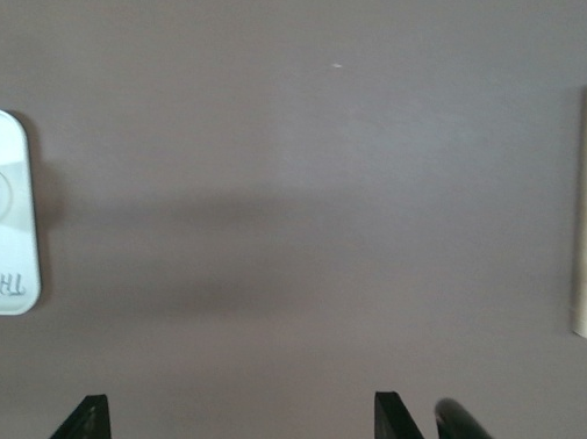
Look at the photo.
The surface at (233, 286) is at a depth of 46.4 centimetres.
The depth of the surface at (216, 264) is 46.3 centimetres.
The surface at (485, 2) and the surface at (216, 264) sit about 35.5 centimetres from each other.
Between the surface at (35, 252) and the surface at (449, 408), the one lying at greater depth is the surface at (35, 252).
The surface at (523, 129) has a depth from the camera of 43.4 centimetres.
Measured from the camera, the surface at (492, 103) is 43.3 centimetres away.
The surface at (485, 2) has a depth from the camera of 42.5 centimetres.
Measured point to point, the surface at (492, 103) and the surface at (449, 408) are 38.2 centimetres apart.
